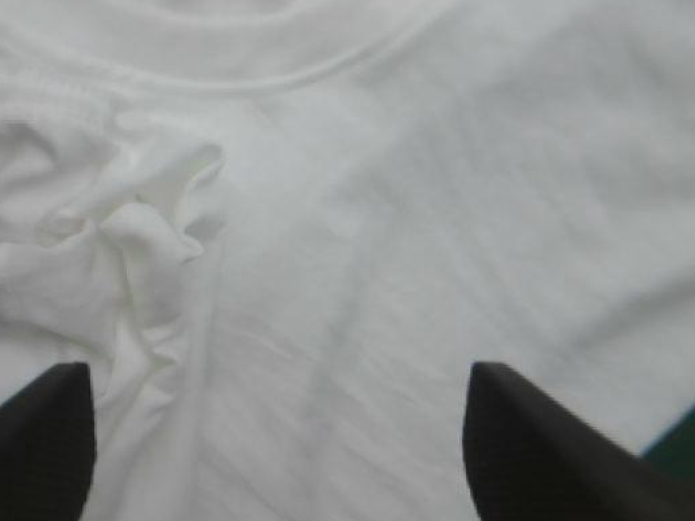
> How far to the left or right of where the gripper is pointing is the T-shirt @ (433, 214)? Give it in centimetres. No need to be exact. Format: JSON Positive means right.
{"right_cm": 5}
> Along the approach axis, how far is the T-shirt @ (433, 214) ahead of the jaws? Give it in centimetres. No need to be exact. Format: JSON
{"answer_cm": 11}
